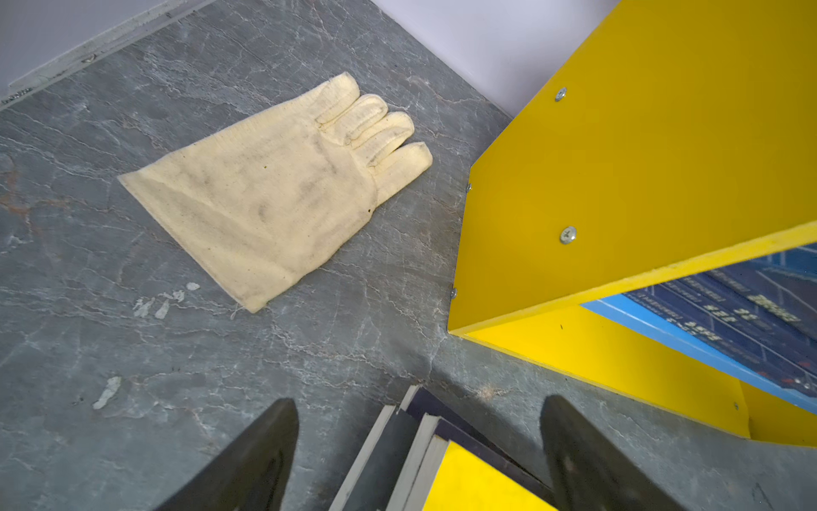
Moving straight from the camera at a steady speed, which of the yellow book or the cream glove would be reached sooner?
the yellow book
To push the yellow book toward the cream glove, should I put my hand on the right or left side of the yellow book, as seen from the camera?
right
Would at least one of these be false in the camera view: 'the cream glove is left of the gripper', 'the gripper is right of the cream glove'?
no
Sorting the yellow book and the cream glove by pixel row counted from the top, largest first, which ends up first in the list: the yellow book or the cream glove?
the yellow book
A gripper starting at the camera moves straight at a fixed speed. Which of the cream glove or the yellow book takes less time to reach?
the yellow book
